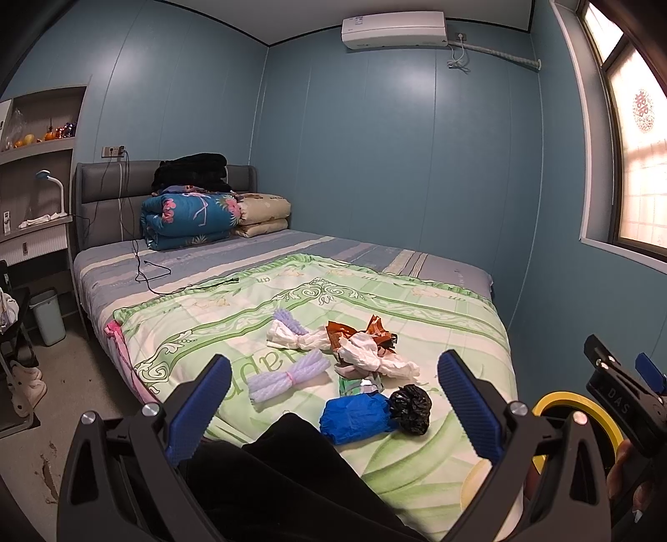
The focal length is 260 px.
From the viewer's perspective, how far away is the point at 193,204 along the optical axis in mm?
1348

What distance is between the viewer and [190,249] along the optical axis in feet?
4.667

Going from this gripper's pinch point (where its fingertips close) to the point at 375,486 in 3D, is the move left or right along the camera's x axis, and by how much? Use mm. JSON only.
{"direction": "right", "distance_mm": 52}

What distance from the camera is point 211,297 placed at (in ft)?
2.446

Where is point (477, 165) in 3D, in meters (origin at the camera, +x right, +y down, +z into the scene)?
(1.040, -0.851, 1.501)

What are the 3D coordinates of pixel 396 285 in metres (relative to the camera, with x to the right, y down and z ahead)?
(0.238, 0.007, 0.965)

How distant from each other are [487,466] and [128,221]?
2163 millimetres

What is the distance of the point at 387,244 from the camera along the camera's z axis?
2.001 meters

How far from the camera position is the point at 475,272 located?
147.5cm

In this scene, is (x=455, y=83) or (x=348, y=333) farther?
(x=455, y=83)

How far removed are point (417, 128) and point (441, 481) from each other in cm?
207.0

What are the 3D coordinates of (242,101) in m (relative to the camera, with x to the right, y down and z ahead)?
(-0.969, -1.924, 2.083)

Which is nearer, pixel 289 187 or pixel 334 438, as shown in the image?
pixel 334 438

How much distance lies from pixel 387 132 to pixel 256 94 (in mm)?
1637

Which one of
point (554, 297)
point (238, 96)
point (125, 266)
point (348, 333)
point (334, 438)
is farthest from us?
point (238, 96)

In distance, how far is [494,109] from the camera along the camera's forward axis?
50.68 inches

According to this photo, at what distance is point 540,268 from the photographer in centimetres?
121.3

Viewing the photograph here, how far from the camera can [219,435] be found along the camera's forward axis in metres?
0.301

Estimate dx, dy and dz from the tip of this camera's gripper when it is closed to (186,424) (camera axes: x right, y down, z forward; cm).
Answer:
(-5.2, 1.5, -6.1)

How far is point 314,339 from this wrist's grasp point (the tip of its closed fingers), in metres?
0.416

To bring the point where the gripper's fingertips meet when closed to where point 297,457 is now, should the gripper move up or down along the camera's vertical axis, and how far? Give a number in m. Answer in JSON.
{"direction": "down", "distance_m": 0.180}

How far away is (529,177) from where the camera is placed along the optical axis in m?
1.321

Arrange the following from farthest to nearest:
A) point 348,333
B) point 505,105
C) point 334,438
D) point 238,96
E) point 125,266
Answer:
point 238,96, point 505,105, point 125,266, point 348,333, point 334,438

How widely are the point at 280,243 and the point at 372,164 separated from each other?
3.175 feet

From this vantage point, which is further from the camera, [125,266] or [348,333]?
[125,266]

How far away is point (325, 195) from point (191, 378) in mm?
2006

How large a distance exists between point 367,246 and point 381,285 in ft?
3.278
